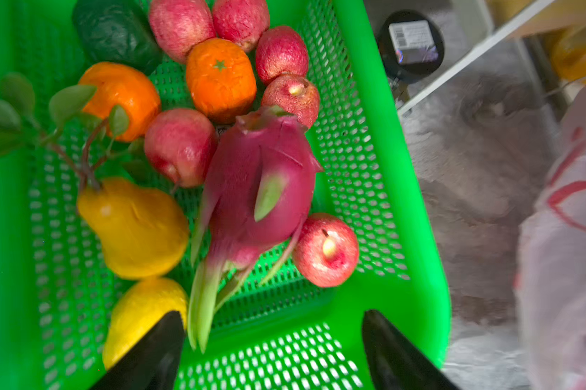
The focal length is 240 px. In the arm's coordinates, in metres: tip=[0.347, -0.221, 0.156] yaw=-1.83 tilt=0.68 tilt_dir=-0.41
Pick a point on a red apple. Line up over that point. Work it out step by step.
Red apple: at (327, 248)
Spot straight below the gripper: (254, 277)
Offset right in the image ≈ 0.056 m
Offset up in the image ≈ 0.026 m
Image right, in the arm's axes = (cos(yaw), sin(yaw)) = (cos(-1.83), sin(-1.83)) = (-0.256, -0.967)
Image up, in the arm's axes = (-sin(yaw), cos(yaw)) = (0.967, -0.256)
Move = offset right × image right + offset up × image up = 0.056 × (-0.256, -0.967) + 0.026 × (0.967, -0.256) = (0.011, -0.061) m
Target = tip + move = (0.347, -0.221) + (0.011, -0.061) = (0.358, -0.282) m
Length of the move = √(0.011² + (-0.061)²) = 0.062 m
Lined up before the move (within 0.02 m)? 0.062 ≥ 0.02, so no
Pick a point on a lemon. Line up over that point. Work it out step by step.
Lemon: at (143, 310)
Spot straight below the gripper: (254, 277)
Offset right in the image ≈ -0.082 m
Offset up in the image ≈ -0.014 m
Image right, in the arm's axes = (cos(yaw), sin(yaw)) = (cos(-1.83), sin(-1.83)) = (-0.256, -0.967)
Image up, in the arm's axes = (-sin(yaw), cos(yaw)) = (0.967, -0.256)
Move = offset right × image right + offset up × image up = -0.082 × (-0.256, -0.967) + (-0.014) × (0.967, -0.256) = (0.007, 0.083) m
Target = tip + move = (0.347, -0.221) + (0.007, 0.083) = (0.354, -0.138) m
Length of the move = √(0.007² + 0.083²) = 0.083 m
Lined up before the move (within 0.02 m)? 0.083 ≥ 0.02, so no
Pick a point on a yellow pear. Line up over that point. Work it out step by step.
Yellow pear: at (136, 226)
Spot straight below the gripper: (254, 277)
Offset right in the image ≈ -0.084 m
Offset up in the image ≈ 0.042 m
Image right, in the arm's axes = (cos(yaw), sin(yaw)) = (cos(-1.83), sin(-1.83)) = (-0.256, -0.967)
Image up, in the arm's axes = (-sin(yaw), cos(yaw)) = (0.967, -0.256)
Move = offset right × image right + offset up × image up = -0.084 × (-0.256, -0.967) + 0.042 × (0.967, -0.256) = (0.062, 0.070) m
Target = tip + move = (0.347, -0.221) + (0.062, 0.070) = (0.409, -0.151) m
Length of the move = √(0.062² + 0.070²) = 0.094 m
Lined up before the move (within 0.02 m)? 0.094 ≥ 0.02, so no
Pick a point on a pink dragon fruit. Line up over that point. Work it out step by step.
Pink dragon fruit: at (260, 182)
Spot straight below the gripper: (254, 277)
Offset right in the image ≈ 0.000 m
Offset up in the image ≈ 0.068 m
Image right, in the arm's axes = (cos(yaw), sin(yaw)) = (cos(-1.83), sin(-1.83)) = (-0.256, -0.967)
Image up, in the arm's axes = (-sin(yaw), cos(yaw)) = (0.967, -0.256)
Move = offset right × image right + offset up × image up = 0.000 × (-0.256, -0.967) + 0.068 × (0.967, -0.256) = (0.066, -0.017) m
Target = tip + move = (0.347, -0.221) + (0.066, -0.017) = (0.413, -0.238) m
Length of the move = √(0.066² + (-0.017)²) = 0.068 m
Lined up before the move (within 0.02 m)? 0.068 ≥ 0.02, so no
